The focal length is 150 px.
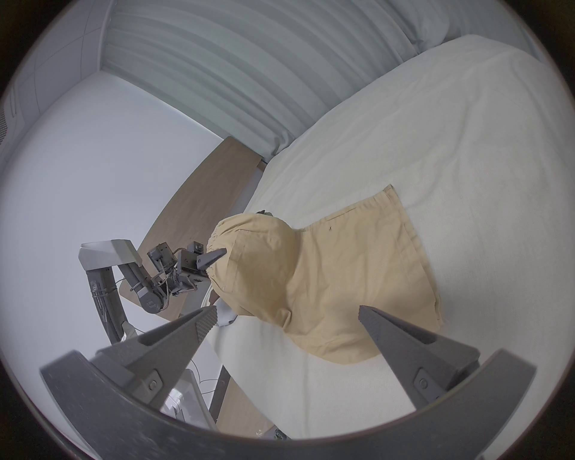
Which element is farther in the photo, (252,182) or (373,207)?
(252,182)

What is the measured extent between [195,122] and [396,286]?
1.78 m

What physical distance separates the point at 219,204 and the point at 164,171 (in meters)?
0.50

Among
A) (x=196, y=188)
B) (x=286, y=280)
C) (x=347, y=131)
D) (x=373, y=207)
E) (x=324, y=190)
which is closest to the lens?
(x=373, y=207)

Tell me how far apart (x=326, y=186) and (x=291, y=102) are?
3.163 feet

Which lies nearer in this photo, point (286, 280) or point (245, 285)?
point (245, 285)

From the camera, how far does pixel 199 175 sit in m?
1.04

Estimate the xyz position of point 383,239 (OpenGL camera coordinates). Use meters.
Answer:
(0.155, -0.013, -0.225)

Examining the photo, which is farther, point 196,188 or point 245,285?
point 196,188

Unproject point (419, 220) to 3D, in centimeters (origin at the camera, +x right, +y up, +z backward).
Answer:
(19.6, 1.5, -18.6)

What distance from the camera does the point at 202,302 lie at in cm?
76.8

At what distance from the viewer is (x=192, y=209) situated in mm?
958

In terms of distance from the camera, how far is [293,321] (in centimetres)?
26.5

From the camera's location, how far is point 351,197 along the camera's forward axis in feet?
1.09

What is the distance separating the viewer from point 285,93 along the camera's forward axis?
0.89 m

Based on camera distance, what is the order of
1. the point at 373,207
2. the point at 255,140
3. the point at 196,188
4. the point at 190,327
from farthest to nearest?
the point at 255,140 > the point at 196,188 > the point at 373,207 > the point at 190,327

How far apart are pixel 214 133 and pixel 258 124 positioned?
1.467 ft

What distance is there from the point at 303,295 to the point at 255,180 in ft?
4.10

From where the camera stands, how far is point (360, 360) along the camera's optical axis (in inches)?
6.10

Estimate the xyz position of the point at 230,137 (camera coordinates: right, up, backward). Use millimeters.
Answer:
(-530, 866, -1273)

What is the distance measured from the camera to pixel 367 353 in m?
0.15

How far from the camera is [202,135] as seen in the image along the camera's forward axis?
118.3cm

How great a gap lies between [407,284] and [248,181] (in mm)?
1325
